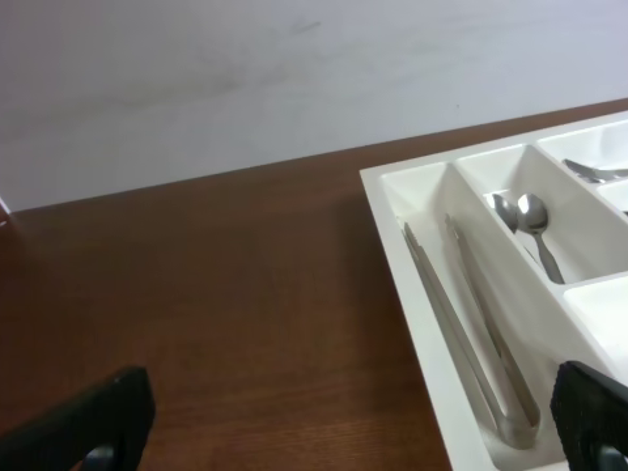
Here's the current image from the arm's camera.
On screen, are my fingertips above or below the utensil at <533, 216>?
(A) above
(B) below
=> (B)
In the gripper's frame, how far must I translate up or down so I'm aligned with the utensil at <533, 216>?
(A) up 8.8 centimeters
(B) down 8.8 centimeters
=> (B)
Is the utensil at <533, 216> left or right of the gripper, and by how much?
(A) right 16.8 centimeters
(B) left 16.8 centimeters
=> (A)
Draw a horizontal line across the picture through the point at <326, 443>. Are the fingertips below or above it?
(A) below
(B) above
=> (B)
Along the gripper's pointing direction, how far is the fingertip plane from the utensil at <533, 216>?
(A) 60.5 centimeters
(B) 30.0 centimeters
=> (B)
